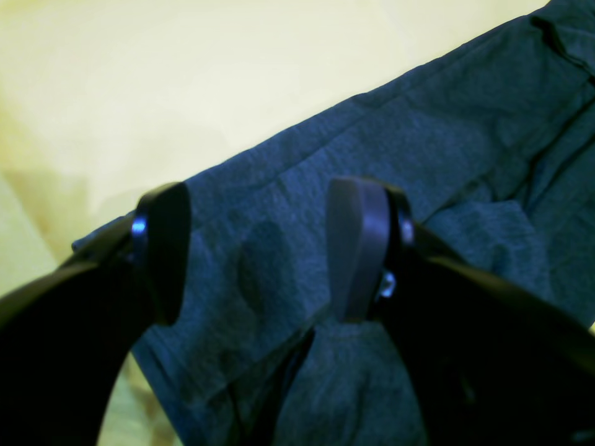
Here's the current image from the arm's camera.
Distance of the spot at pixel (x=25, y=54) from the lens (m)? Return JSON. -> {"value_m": 0.133}
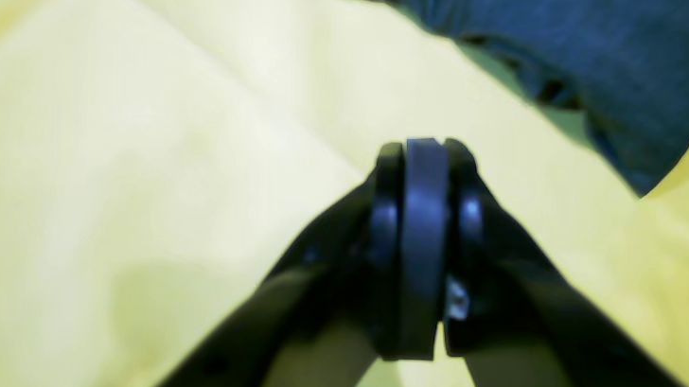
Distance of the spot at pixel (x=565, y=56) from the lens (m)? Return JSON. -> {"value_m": 0.241}
